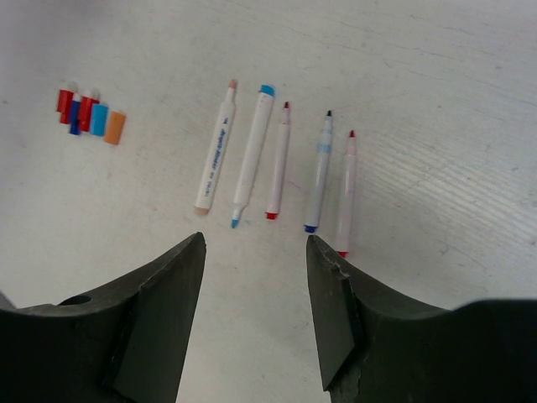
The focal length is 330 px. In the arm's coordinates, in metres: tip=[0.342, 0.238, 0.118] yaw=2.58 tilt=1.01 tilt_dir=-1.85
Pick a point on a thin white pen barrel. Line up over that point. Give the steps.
Thin white pen barrel: pixel (282, 143)
Going straight down, the gripper lands at: (315, 236)
Error right in the picture ≈ -0.023 m
Error up in the picture ≈ 0.069 m
Picture right, in the arm's axes = (cos(yaw), sin(yaw)) = (cos(2.58), sin(2.58)) = (-0.846, 0.533)
Picture up, in the arm's axes = (-sin(yaw), cos(yaw)) = (-0.533, -0.846)
Move = error right × picture right + error up × picture up = -0.023 × (-0.846, 0.533) + 0.069 × (-0.533, -0.846) = (-0.017, -0.071) m
Target = tip + move = (0.342, 0.238) + (-0.017, -0.071) = (0.325, 0.167) m
Distance to move = √((-0.017)² + (-0.071)²) = 0.073 m
Lined up before the move (within 0.02 m)? 0.073 ≥ 0.02, so no
